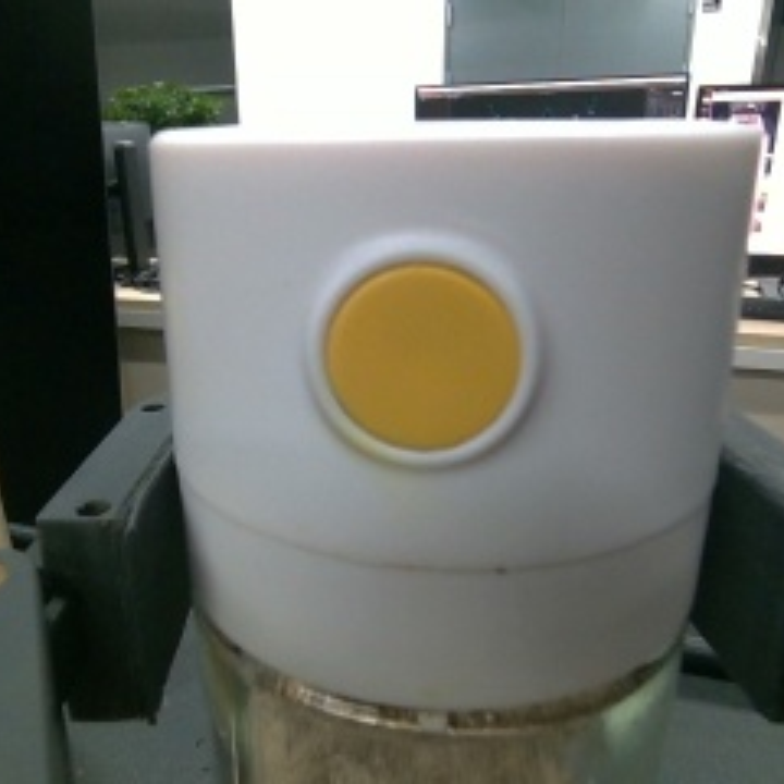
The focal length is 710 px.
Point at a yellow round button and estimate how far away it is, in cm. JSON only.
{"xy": [423, 344], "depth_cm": 5.9}
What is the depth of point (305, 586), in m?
0.069
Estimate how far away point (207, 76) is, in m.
3.708
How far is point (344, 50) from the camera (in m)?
3.458
